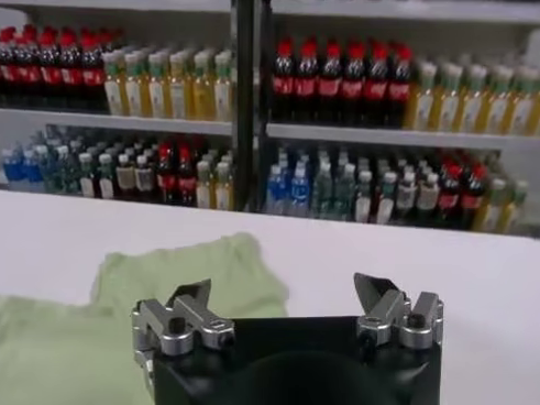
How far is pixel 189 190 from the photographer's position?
1.273 metres

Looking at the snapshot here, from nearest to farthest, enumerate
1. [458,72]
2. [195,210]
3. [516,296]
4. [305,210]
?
1. [516,296]
2. [195,210]
3. [458,72]
4. [305,210]

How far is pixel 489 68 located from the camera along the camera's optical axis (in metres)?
1.069

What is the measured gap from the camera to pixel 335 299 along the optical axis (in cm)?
35.5

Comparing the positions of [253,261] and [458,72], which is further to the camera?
[458,72]

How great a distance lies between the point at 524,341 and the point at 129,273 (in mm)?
381

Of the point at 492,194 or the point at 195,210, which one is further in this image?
the point at 492,194

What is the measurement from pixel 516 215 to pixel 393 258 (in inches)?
40.03

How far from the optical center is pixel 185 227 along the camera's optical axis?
46.0 cm

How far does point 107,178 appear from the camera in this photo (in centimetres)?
129.3

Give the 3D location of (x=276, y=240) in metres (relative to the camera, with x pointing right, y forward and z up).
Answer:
(0.008, 0.439, -0.046)

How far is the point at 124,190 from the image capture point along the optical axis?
1303 millimetres

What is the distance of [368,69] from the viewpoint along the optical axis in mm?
1085

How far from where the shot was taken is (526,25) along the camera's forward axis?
1254 millimetres

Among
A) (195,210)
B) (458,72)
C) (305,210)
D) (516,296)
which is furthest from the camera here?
(305,210)

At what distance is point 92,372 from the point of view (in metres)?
0.274

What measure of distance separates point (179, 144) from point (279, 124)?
400 mm

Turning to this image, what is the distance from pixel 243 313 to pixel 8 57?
128.9cm

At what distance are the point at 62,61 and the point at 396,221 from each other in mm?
1208

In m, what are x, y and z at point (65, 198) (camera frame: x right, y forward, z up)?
(-0.291, 0.516, 0.005)

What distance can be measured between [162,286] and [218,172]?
901 mm

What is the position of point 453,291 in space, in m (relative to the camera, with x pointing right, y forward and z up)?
(0.190, 0.370, -0.092)
